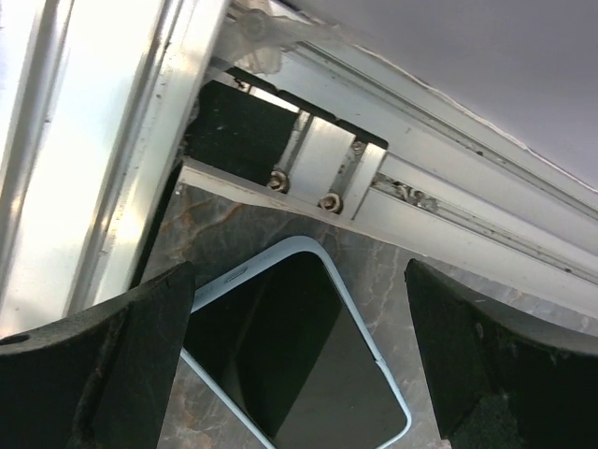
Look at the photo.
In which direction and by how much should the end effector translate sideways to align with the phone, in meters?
left: 0.010m

